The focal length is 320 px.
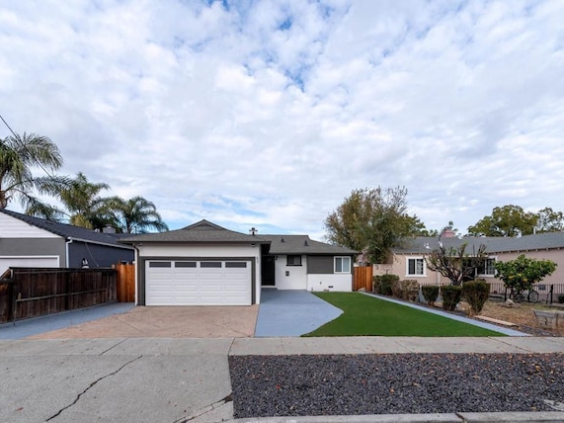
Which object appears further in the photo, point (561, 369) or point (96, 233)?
point (96, 233)

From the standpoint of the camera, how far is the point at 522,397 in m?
4.38

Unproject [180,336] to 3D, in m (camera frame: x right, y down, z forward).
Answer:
(-2.56, 3.14, 7.94)

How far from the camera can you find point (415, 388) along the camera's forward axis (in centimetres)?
463

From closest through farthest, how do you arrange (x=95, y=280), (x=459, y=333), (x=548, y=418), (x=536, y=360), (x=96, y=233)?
(x=548, y=418) < (x=536, y=360) < (x=459, y=333) < (x=95, y=280) < (x=96, y=233)

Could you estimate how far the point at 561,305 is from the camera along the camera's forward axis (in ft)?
49.8

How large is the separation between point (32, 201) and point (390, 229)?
2338 centimetres

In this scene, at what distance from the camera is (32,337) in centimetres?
773

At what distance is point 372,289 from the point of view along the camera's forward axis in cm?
2086

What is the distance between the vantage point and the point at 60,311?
11.3 meters

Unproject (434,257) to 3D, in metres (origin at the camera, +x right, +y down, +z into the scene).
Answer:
(7.25, 2.20, 15.35)

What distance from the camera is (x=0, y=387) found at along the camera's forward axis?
4644 millimetres

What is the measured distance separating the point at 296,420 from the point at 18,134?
19.3 m

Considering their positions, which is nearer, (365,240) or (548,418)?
(548,418)

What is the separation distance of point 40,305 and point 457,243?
1038 inches

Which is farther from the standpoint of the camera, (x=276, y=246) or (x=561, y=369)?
(x=276, y=246)

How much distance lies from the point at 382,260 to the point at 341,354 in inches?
762

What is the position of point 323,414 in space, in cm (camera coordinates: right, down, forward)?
(50, 245, 385)

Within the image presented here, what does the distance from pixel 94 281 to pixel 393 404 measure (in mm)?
13139

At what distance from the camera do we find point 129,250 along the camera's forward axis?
22.1 metres

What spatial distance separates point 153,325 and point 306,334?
181 inches

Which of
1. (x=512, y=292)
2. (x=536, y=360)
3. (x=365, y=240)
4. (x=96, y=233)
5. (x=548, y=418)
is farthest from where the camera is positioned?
(x=365, y=240)

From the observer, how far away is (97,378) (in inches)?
199
